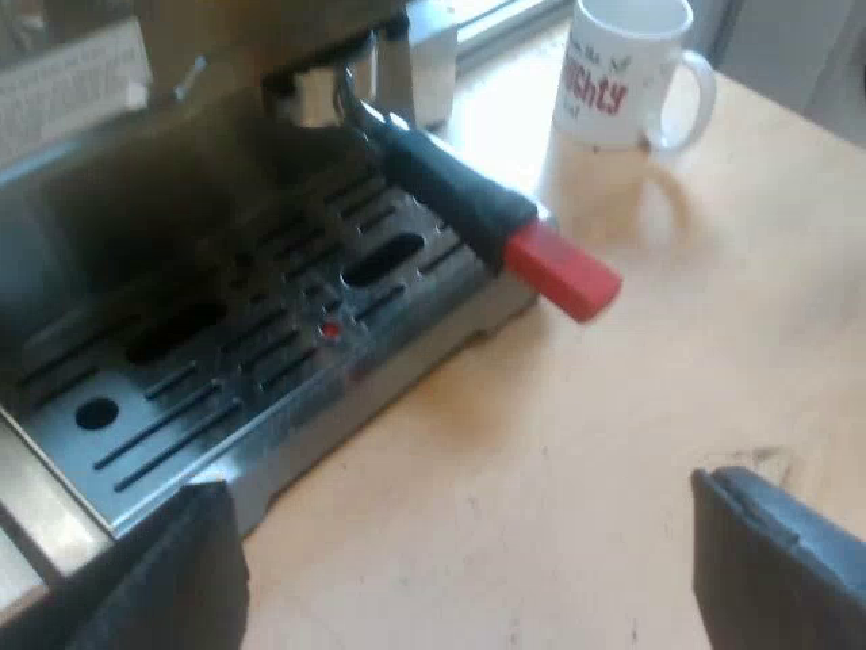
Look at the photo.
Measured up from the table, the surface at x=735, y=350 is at 0 centimetres.
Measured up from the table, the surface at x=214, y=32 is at 25 centimetres.
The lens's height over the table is 38 centimetres.
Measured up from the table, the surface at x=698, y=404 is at 0 centimetres.
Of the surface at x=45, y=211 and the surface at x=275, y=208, the surface at x=45, y=211 is higher.
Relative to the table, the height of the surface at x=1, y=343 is 7 centimetres.
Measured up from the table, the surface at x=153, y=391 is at 6 centimetres.
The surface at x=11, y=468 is 5 centimetres above the table.
